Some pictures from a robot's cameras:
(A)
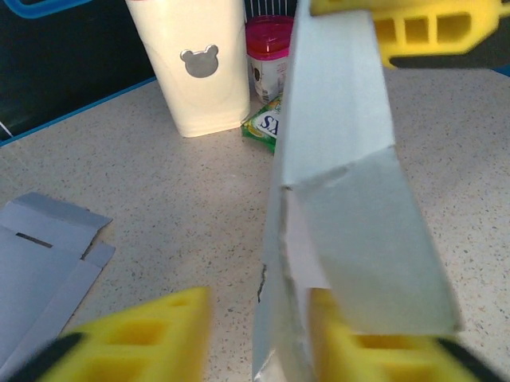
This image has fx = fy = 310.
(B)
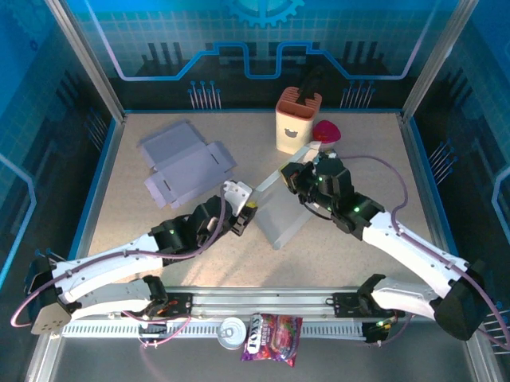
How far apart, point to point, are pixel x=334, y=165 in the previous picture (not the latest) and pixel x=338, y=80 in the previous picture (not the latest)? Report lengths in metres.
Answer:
The actual distance between pixel x=334, y=165 in the previous picture (not the latest) and pixel x=338, y=80 in the previous picture (not the latest) is close to 0.032 meters.
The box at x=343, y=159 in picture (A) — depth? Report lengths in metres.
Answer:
The range from the camera to the box at x=343, y=159 in picture (A) is 0.074 meters.
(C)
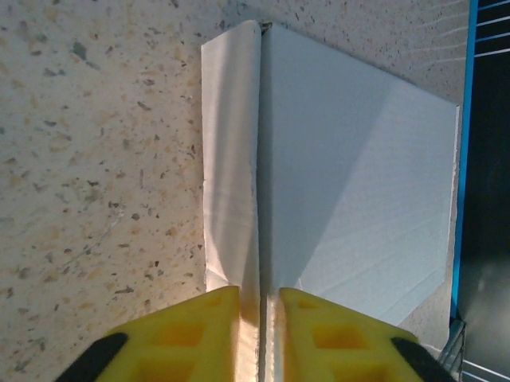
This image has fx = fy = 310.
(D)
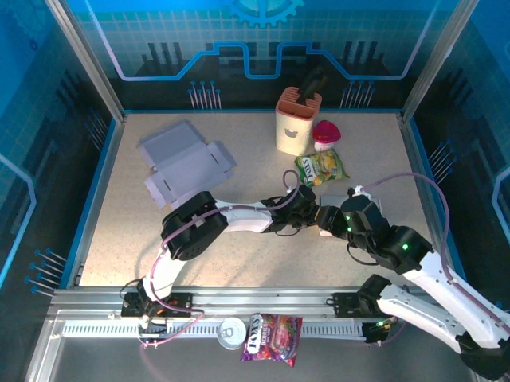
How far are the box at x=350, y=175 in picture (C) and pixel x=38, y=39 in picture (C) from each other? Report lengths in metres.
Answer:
The direct distance between the box at x=350, y=175 in picture (C) and pixel x=38, y=39 in picture (C) works out to 0.104 meters.
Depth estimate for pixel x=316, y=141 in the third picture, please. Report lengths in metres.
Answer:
The distance between the lens and pixel x=316, y=141 in the third picture is 0.101 meters.
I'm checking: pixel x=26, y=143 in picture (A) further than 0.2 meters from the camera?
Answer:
yes
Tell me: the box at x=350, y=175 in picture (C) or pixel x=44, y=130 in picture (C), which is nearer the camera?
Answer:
Weighing the box at x=350, y=175 in picture (C) against pixel x=44, y=130 in picture (C) for camera distance, the nearer is pixel x=44, y=130 in picture (C).
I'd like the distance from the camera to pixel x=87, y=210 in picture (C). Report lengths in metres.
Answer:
Along the camera's viewing axis, pixel x=87, y=210 in picture (C) is 0.084 meters out.
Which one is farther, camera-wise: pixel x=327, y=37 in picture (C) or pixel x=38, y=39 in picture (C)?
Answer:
Comparing pixel x=38, y=39 in picture (C) and pixel x=327, y=37 in picture (C), the more distant object is pixel x=327, y=37 in picture (C).
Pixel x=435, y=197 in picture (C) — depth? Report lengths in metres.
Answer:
The range from the camera to pixel x=435, y=197 in picture (C) is 0.209 meters.
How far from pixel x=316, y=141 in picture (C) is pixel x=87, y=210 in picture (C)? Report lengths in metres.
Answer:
The vector from pixel x=87, y=210 in picture (C) to pixel x=316, y=141 in picture (C) has a length of 0.071 meters.
